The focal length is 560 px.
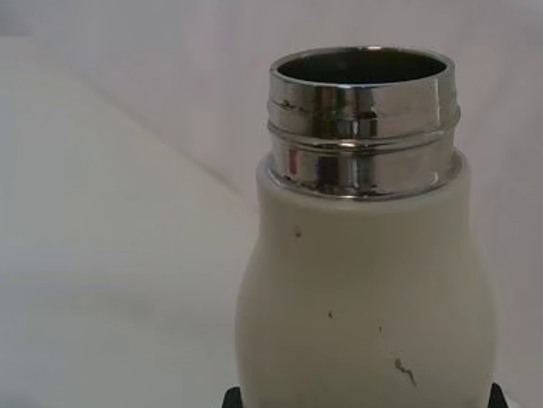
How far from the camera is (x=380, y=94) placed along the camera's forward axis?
0.106 meters

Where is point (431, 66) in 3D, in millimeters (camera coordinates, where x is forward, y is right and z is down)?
(131, 38, -33)

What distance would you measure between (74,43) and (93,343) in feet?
1.415

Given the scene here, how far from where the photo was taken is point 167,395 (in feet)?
1.160

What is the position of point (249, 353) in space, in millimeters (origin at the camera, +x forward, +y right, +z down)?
(137, -5, 36)

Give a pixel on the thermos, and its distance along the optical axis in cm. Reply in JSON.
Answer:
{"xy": [368, 343], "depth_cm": 11.8}

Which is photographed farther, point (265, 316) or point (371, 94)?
point (265, 316)

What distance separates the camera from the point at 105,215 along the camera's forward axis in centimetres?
49.7

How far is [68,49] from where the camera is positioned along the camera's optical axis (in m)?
0.692

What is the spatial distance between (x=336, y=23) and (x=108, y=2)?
0.929 feet

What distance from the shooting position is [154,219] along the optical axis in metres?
0.515

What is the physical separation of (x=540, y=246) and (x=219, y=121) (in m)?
0.333

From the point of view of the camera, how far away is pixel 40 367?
344 mm

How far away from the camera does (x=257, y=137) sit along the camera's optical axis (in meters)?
0.560

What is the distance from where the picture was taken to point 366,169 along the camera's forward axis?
11.0cm

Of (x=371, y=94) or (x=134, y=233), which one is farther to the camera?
(x=134, y=233)

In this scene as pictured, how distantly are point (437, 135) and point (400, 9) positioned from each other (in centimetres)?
36.6

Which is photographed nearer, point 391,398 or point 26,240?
point 391,398
